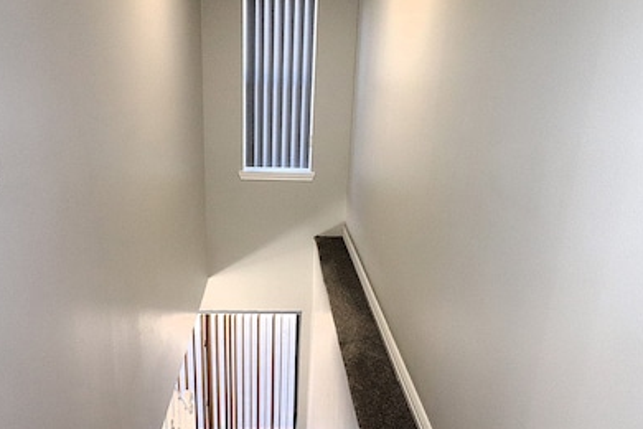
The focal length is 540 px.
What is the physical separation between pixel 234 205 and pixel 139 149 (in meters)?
2.40

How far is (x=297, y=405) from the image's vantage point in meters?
6.08

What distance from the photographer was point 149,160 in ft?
8.38

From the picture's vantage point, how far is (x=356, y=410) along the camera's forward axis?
2.37m

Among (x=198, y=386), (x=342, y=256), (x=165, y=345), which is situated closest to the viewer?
(x=165, y=345)

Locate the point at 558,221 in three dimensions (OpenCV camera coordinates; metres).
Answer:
(0.50, 0.02, 1.15)

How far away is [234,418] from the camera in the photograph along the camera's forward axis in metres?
6.50

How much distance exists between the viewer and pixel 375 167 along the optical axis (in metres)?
3.46

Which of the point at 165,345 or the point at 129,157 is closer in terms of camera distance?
the point at 129,157

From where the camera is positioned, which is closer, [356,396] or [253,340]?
[356,396]

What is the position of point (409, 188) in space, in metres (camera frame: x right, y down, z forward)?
(0.41, -0.11, 2.51)

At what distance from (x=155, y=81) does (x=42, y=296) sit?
64.4 inches

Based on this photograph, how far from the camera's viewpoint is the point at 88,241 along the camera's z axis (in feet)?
5.43

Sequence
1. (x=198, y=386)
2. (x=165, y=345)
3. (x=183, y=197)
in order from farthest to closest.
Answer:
(x=198, y=386) → (x=183, y=197) → (x=165, y=345)

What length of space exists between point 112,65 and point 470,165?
1288 mm

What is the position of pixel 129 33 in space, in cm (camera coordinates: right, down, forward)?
(-76, -71, 217)

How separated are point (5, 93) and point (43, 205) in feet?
0.97

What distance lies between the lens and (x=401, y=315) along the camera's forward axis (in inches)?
104

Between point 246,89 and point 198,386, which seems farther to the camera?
point 198,386

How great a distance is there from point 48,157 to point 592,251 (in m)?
1.27

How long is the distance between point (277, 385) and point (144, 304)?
14.3ft

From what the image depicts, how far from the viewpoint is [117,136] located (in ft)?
6.58

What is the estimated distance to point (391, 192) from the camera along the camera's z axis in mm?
2922
